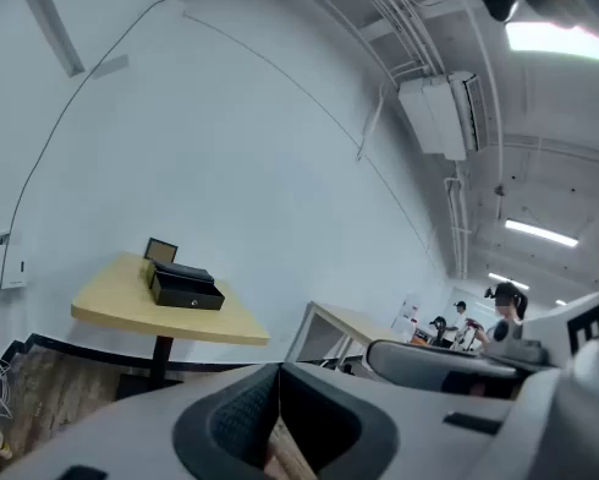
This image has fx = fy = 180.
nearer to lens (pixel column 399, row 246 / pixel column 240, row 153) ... pixel column 240, row 153
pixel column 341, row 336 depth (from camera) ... 1.92 m
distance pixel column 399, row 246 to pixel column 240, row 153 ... 2.23 m
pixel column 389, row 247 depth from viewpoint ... 2.19 m
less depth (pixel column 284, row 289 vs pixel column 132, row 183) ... pixel column 132, row 183
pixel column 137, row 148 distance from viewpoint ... 0.67 m
